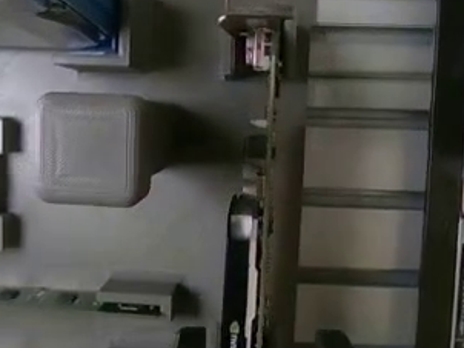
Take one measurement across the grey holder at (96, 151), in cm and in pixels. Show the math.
Physical span ~ 2.9 cm
Edges: (106, 94), (106, 207)
Span in the image = 207 - 94 = 113 px
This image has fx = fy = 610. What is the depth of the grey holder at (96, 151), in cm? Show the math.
Depth = focal length * physical span / span in the image = 610 * 2.9 / 113 = 15.7 cm
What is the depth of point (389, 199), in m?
0.298
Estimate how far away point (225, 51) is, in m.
0.253
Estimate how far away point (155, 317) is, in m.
0.280
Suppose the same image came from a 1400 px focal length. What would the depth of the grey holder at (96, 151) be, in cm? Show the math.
Depth = focal length * physical span / span in the image = 1400 * 2.9 / 113 = 35.9 cm
